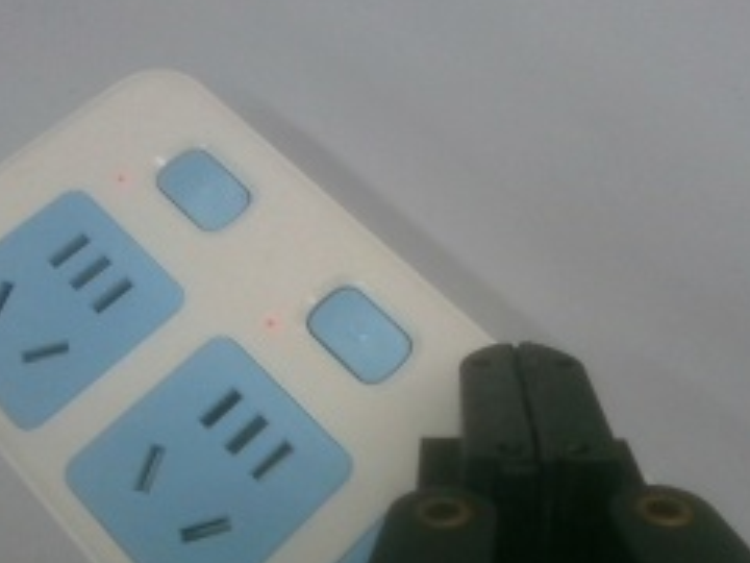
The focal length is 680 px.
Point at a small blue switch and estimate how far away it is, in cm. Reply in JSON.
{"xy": [201, 186], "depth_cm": 12.7}
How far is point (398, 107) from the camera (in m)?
0.170
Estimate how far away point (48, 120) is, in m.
0.165
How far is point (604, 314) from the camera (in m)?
0.153
